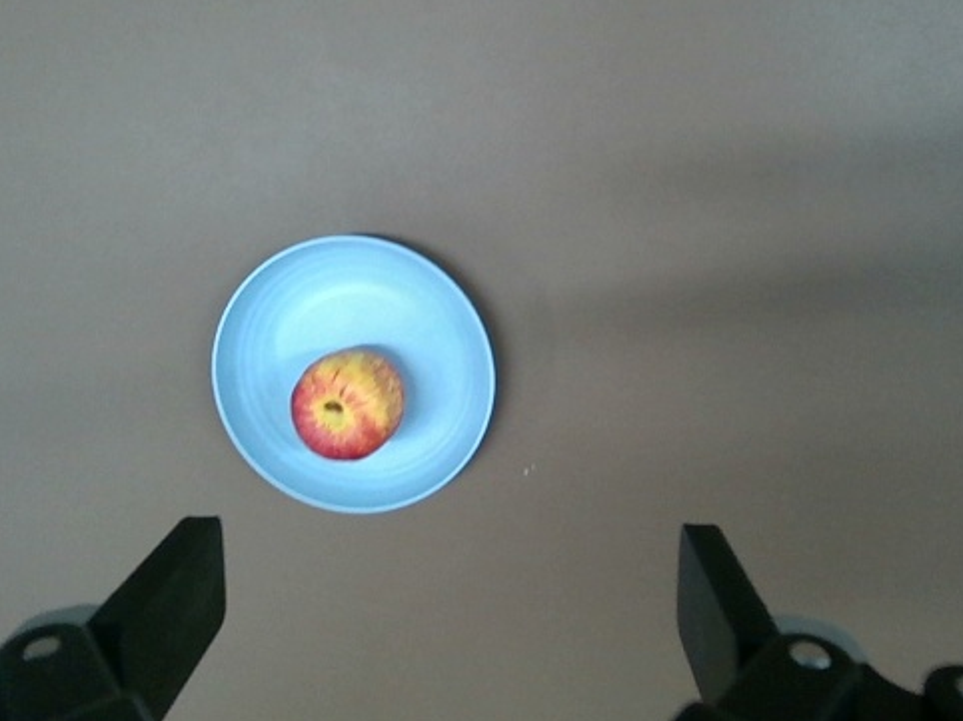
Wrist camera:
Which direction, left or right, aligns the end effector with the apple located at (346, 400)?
left
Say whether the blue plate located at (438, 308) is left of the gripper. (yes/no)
Yes
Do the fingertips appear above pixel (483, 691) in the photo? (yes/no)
Yes
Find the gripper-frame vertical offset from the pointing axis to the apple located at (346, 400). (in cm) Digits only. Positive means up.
-5
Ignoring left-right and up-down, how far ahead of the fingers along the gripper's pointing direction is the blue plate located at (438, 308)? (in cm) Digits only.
38
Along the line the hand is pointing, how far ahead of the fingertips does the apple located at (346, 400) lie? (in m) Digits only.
0.33
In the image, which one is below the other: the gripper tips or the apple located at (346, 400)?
The gripper tips
